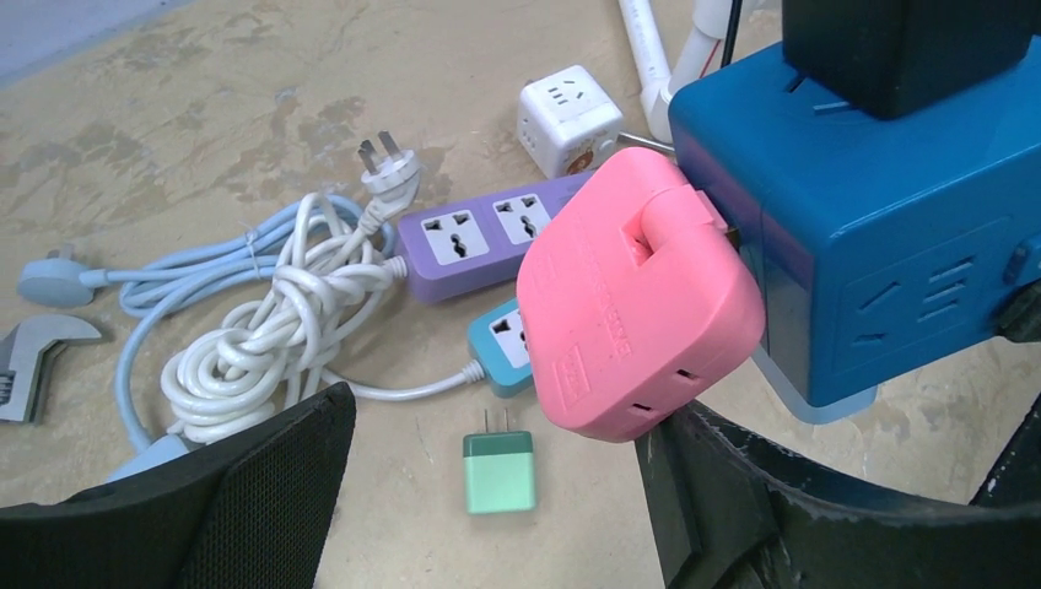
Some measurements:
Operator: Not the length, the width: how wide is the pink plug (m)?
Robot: roughly 0.054 metres
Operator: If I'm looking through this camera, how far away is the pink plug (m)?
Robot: roughly 0.111 metres
